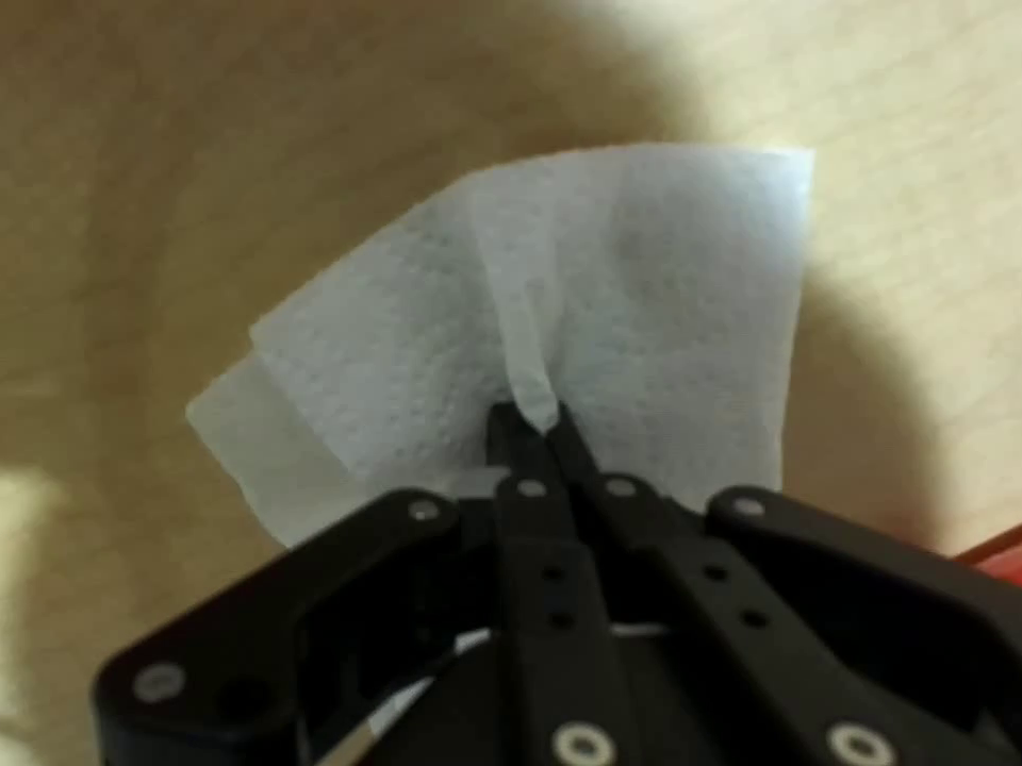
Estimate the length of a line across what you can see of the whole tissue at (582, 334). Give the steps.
Actual span ≈ 11.8 cm
Edge pixels: (231, 366), (797, 315)
Span in the image = √((797 − 231)² + (366 − 315)²) = 568 px
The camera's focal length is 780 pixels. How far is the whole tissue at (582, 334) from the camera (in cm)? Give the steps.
Distance = focal length × actual span ÷ span in the image = 780 × 11.8 ÷ 568 = 16.2 cm
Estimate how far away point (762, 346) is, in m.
0.163
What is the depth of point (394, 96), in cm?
15.1
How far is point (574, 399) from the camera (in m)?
0.163
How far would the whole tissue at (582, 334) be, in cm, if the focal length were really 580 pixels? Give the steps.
Distance = focal length × actual span ÷ span in the image = 580 × 11.8 ÷ 568 = 12.0 cm
